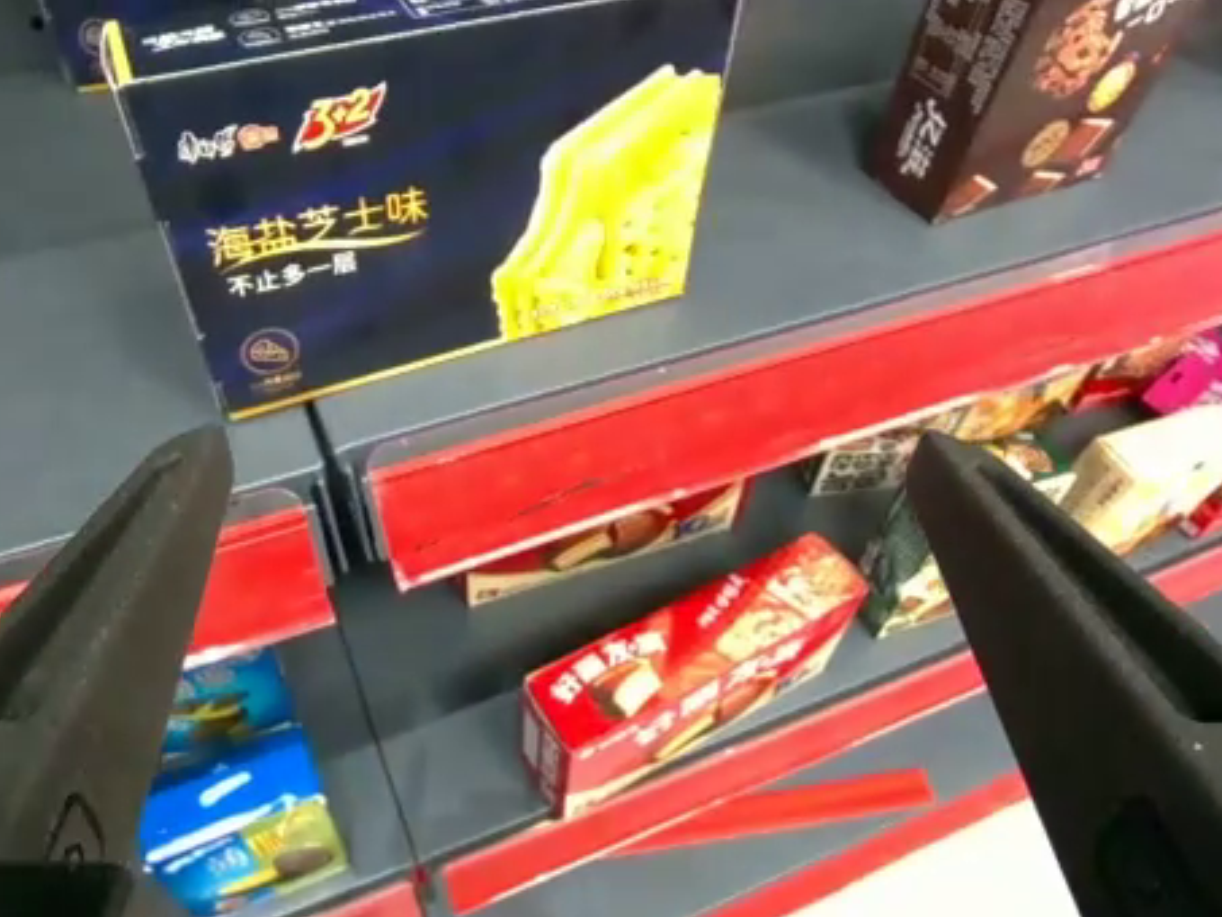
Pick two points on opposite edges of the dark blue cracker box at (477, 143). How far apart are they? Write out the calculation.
Physical size ≈ 14.0 cm
Edge pixels: (161, 223), (721, 83)
Size in pixels = √((721 − 161)² + (223 − 83)²) = 577 px
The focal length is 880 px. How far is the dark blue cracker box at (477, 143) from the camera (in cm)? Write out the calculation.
Distance from the camera = focal length × physical size / size in pixels = 880 × 14.0 / 577 = 21.4 cm
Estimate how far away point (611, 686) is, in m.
0.494
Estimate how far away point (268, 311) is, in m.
0.217
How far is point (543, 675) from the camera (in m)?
0.496
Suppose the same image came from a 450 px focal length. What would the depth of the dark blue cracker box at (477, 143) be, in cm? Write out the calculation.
Distance from the camera = focal length × physical size / size in pixels = 450 × 14.0 / 577 = 10.9 cm
